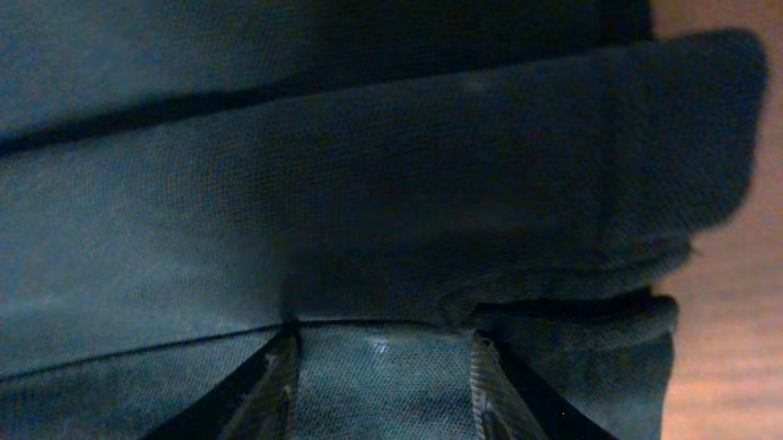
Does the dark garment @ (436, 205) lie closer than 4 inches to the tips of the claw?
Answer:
Yes
